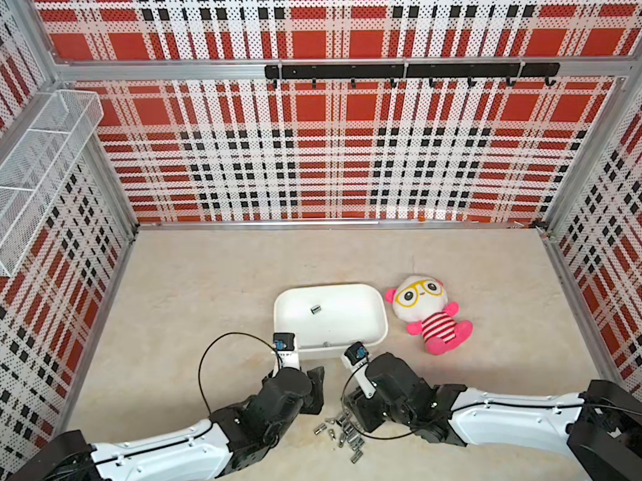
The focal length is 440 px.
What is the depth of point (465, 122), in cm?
104.8
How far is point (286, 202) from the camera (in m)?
1.258
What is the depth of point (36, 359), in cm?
87.3
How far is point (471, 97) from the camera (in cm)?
100.1
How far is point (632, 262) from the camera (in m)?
0.961
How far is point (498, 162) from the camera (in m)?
1.136
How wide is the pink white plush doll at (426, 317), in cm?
11.5
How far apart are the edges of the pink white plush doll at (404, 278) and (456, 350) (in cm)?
19.2
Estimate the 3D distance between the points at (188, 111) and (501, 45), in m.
0.683
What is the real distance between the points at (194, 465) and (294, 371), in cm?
19.3
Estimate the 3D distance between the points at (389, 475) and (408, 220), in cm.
70.7
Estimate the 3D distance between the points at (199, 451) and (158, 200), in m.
0.854
